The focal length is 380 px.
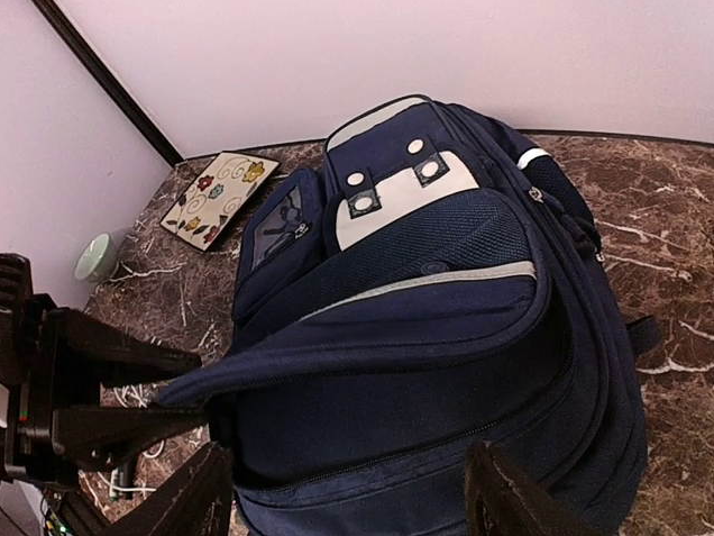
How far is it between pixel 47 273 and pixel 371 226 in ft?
2.527

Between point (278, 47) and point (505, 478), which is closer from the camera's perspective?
point (505, 478)

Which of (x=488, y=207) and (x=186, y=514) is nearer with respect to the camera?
(x=186, y=514)

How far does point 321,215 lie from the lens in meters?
0.320

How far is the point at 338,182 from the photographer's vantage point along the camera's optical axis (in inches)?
13.11

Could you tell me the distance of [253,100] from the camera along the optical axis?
0.666 metres

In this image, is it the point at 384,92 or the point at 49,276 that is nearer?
the point at 384,92

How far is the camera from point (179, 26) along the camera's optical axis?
0.547 metres

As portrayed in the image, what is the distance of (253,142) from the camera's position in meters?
0.770

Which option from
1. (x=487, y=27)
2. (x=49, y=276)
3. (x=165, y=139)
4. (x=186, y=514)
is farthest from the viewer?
(x=165, y=139)

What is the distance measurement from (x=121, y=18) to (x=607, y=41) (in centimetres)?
82.8

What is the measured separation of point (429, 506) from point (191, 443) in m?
0.360

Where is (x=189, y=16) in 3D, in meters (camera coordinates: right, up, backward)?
(-0.288, 0.436, -0.523)

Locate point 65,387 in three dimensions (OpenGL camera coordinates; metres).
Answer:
(-0.148, -0.061, -0.150)

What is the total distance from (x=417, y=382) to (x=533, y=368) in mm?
58

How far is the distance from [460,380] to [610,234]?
0.313 metres

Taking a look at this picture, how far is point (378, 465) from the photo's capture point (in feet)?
0.560

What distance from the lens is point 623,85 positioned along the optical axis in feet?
1.287

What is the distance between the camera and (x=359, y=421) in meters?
0.186

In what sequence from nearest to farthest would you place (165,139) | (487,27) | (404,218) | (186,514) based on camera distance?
1. (186,514)
2. (404,218)
3. (487,27)
4. (165,139)

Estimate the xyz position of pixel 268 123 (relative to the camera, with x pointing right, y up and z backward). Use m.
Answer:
(-0.172, 0.284, -0.705)

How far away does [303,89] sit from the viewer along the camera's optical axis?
1.990 feet

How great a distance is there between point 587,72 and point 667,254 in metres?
0.258
